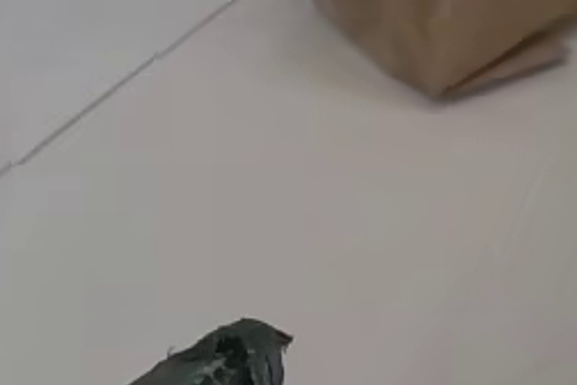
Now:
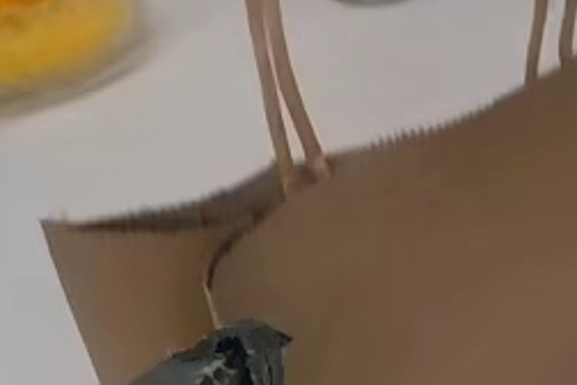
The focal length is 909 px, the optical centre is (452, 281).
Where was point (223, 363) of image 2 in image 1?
on the gripper
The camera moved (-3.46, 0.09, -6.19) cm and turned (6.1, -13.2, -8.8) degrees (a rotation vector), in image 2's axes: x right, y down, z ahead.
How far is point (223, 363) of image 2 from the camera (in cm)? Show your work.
Same point in image 1: it moves with the camera, so can't triangulate
Estimated depth ≈ 8.8 cm
